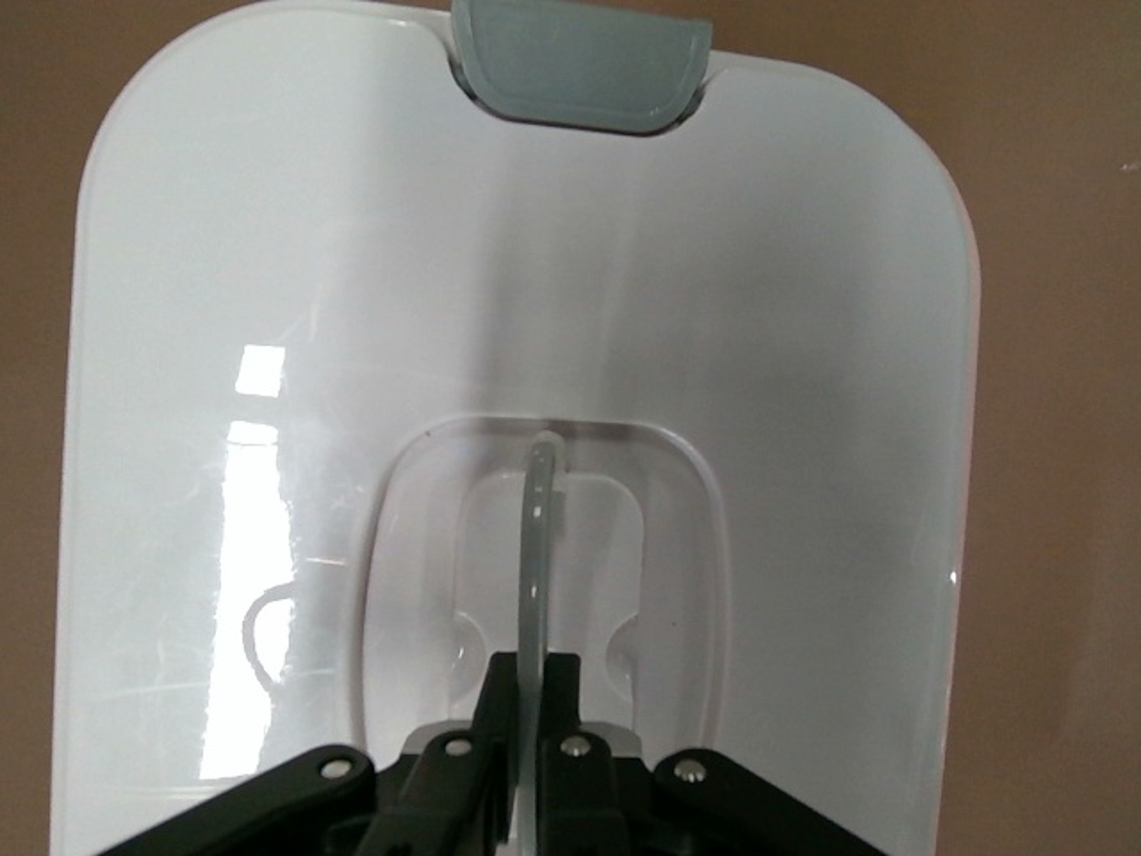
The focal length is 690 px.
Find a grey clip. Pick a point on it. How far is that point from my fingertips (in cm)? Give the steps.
Where the fingertips would meet: pixel (532, 697), depth ≈ 16.4 cm
Grey clip: pixel (541, 61), depth ≈ 19.1 cm
Forward = object depth − fingertip depth = 19.1 − 16.4 = 2.7 cm
Right of the fingertips ≈ 0.1 cm
Down from the fingertips ≈ -16.7 cm
Total distance = √(forward² + right² + down²) = √(2.7² + 0.1² + (-16.7)²) = 16.9 cm
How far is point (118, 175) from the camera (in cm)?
17.6
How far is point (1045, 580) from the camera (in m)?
0.382
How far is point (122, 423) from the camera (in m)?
0.180
